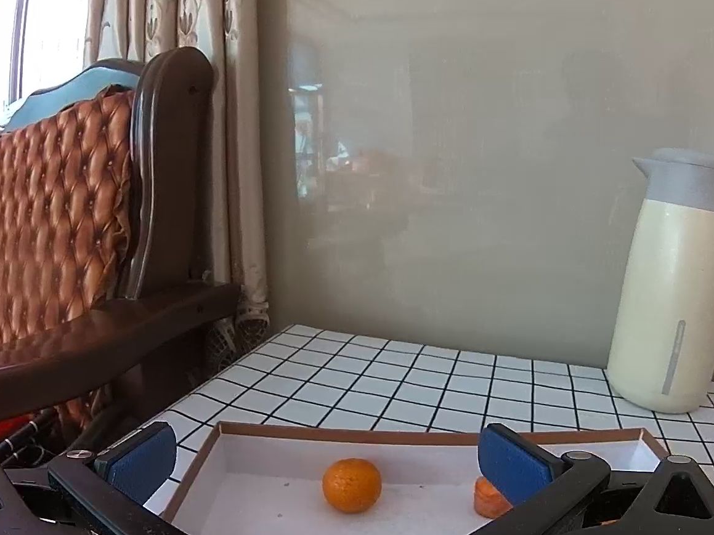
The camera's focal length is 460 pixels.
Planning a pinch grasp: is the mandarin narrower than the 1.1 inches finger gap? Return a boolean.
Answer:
False
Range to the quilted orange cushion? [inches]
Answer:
About 24.0 inches
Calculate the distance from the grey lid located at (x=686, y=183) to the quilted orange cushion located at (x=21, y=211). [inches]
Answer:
About 34.9 inches
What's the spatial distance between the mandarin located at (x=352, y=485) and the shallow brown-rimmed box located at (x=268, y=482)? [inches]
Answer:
About 2.8 inches
